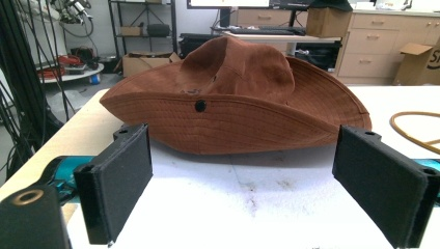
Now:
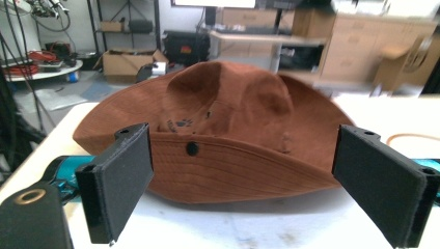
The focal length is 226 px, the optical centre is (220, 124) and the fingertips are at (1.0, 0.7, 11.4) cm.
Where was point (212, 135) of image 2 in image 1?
[218, 93]
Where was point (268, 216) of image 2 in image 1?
[268, 168]
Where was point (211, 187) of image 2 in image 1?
[216, 136]
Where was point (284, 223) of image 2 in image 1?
[282, 174]
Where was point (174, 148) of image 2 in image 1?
[185, 106]
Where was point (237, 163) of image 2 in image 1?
[239, 114]
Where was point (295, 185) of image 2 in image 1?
[289, 132]
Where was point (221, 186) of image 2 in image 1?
[225, 135]
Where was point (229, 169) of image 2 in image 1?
[232, 120]
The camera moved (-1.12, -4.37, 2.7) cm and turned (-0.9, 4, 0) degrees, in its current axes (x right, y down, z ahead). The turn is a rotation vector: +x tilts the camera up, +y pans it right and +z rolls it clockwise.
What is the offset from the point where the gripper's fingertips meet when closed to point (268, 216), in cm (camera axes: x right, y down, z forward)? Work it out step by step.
Same point in image 1: (268, 168)
Lens distortion: small
Corrected for the turn = (268, 168) rotated by (0.9, -4, 0) degrees = (252, 164)
Shift in y = 164 − 216 = -52 px
Pixels from centre = 164 − 124 = 40 px
Depth = (focal length × move down − pixels from centre × move ahead) / shift = (226 × (-4.37) − 40 × 2.7) / (-52) = (-987.62 − 108) / (-52) = -1095.62 / (-52) = 21.1 cm
Right of the camera = (x − centre x) × depth / focal length = (268 − 220) × 21.1 / 226 = 4.5 cm
Down from the camera = (y − centre y) × depth / focal length = (216 − 124) × 21.1 / 226 = 8.6 cm
From the fingertips = (right, down, depth) − fingertips = (4.5, 8.6, 21.1) − (1.0, 0.7, 11.4) = (3.5, 7.9, 9.7) cm
Between the fingers? no
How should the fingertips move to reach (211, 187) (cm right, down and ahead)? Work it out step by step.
Same point in image 1: (216, 136)
Lens distortion: small
Corrected for the turn = (216, 136) rotated by (0.9, -4, 0) degrees = (200, 132)
Shift in y = 132 − 187 = -55 px
Pixels from centre = 132 − 124 = 8 px
Depth = (focal length × move down − pixels from centre × move ahead) / shift = (226 × (-4.37) − 8 × 2.7) / (-55) = (-987.62 − 21.6) / (-55) = -1009.22 / (-55) = 18.3 cm
Right of the camera = (x − centre x) × depth / focal length = (211 − 220) × 18.3 / 226 = -0.7 cm
Down from the camera = (y − centre y) × depth / focal length = (187 − 124) × 18.3 / 226 = 5.1 cm
From the fingertips = (right, down, depth) − fingertips = (-0.7, 5.1, 18.3) − (1.0, 0.7, 11.4) = (-1.7, 4.4, 6.9) cm
Between the fingers? no
